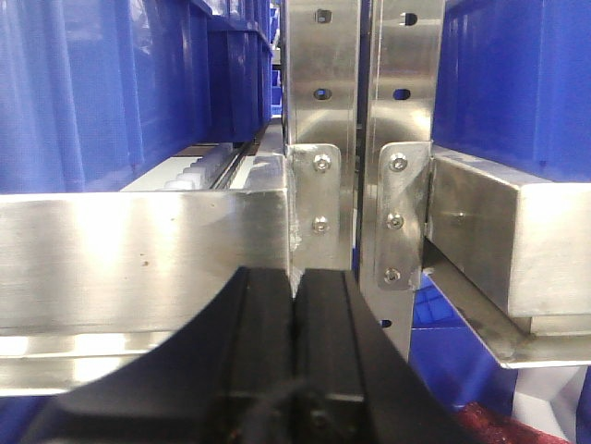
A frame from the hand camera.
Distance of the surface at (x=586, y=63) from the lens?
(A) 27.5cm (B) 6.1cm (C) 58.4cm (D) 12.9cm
A

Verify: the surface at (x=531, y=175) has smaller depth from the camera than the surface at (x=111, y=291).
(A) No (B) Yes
A

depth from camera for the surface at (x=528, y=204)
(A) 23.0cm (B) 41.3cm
A

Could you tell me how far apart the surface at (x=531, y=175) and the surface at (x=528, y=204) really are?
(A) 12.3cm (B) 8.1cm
B

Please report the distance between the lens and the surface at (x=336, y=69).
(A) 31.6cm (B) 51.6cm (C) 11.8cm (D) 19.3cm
A

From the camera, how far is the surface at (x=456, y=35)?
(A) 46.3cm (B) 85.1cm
A

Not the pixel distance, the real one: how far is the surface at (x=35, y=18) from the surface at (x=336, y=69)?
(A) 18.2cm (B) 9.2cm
A

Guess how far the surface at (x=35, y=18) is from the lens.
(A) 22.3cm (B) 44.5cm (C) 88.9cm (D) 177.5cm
A

